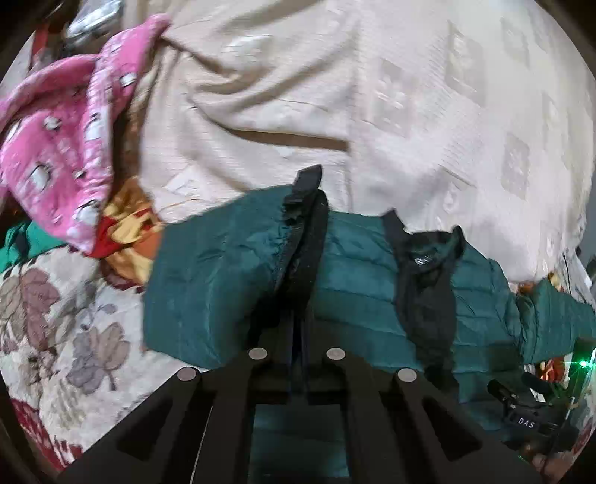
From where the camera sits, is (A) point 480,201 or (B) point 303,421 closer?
(B) point 303,421

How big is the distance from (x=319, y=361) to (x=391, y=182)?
0.32m

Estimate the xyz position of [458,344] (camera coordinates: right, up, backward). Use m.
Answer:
(0.237, -0.139, -0.257)

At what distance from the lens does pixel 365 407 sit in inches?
2.04

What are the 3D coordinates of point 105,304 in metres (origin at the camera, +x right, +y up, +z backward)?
(-0.316, -0.089, -0.269)

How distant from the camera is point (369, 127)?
0.992ft

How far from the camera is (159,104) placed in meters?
0.34

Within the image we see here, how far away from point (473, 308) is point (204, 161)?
53.3 centimetres

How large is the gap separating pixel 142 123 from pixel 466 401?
28.86 inches

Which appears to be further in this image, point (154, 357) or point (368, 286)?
point (368, 286)

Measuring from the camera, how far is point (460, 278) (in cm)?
32.3

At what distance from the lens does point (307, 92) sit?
0.32 meters

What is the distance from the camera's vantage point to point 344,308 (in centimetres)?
28.4

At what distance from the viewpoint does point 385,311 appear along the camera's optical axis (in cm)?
29.1

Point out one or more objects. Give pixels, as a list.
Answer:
- pink printed garment [60, 149]
- floral blanket [67, 328]

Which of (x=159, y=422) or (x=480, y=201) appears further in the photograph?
(x=480, y=201)

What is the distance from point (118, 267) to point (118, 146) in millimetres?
275

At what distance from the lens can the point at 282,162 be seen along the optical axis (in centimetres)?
36.1
